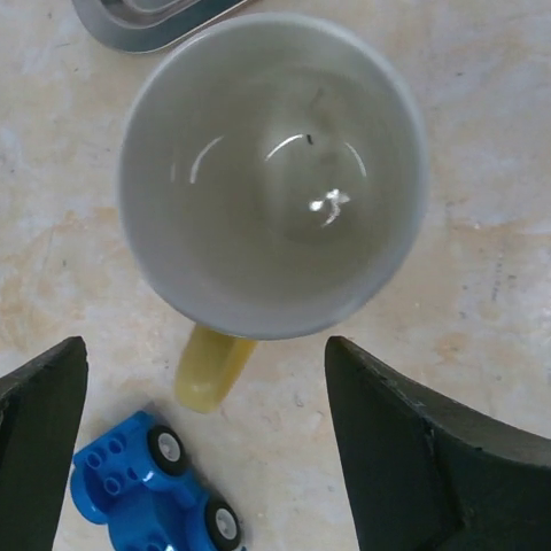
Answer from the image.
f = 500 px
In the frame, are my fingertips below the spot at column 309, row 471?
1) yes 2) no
2
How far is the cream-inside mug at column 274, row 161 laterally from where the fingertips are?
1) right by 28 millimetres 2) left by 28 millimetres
1
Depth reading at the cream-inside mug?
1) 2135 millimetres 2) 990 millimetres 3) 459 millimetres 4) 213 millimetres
4
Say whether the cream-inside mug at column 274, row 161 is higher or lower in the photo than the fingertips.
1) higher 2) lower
1
